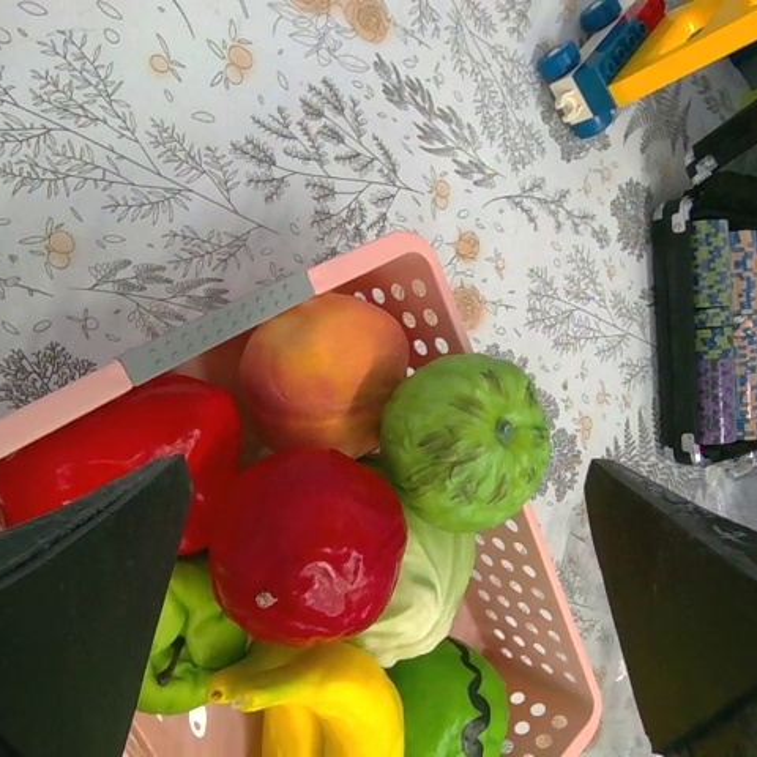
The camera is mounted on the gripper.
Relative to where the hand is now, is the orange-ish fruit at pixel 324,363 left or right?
Should be left.
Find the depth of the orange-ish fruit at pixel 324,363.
Estimated at 28.1 cm.
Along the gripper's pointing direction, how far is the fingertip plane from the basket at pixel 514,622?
6.7 cm forward.
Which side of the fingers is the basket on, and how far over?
It comes to 7.3 cm to the right.
